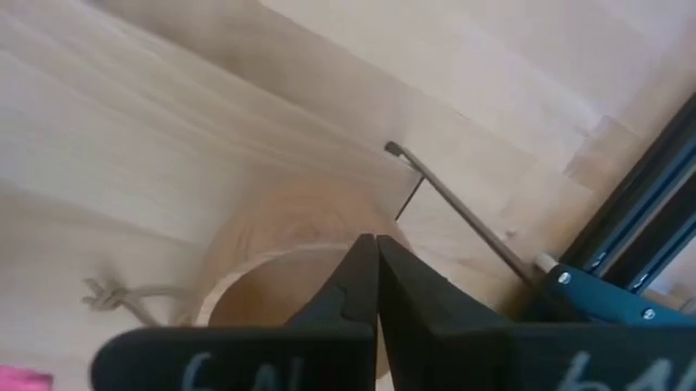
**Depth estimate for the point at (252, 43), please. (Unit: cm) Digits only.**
18.9

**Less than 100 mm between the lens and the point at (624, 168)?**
no

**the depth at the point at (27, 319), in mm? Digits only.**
184

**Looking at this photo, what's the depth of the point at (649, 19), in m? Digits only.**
0.220

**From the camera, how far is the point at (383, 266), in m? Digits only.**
0.085

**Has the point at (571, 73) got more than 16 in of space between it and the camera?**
no

